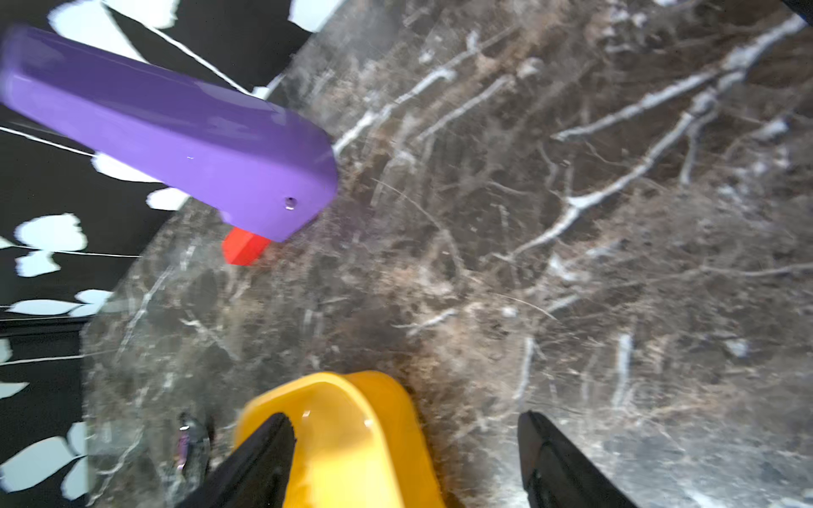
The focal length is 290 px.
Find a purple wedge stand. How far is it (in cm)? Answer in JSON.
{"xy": [224, 145], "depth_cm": 21.7}
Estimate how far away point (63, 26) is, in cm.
28.0
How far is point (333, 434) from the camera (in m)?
0.269
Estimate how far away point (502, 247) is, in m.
0.211
